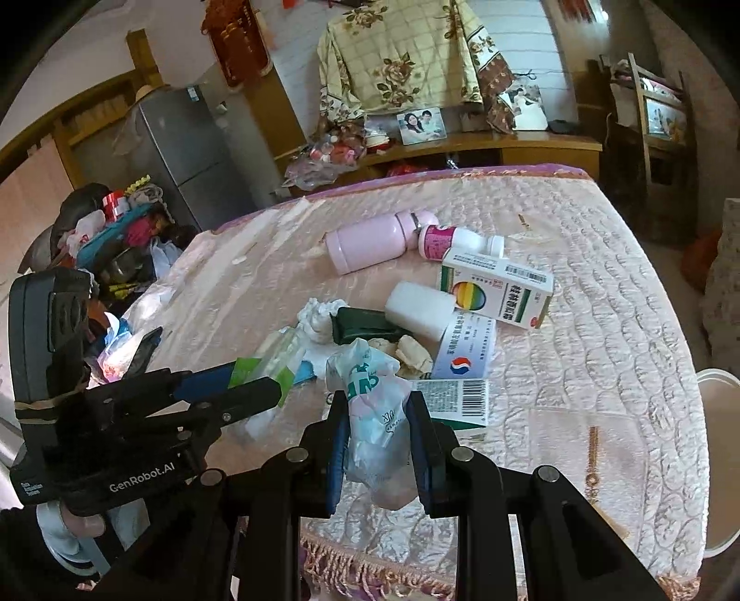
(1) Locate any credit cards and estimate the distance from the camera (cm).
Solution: No credit cards visible
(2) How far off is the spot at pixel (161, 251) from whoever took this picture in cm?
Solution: 118.1 cm
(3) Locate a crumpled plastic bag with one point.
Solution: (372, 407)
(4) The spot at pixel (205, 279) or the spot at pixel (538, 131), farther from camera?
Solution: The spot at pixel (538, 131)
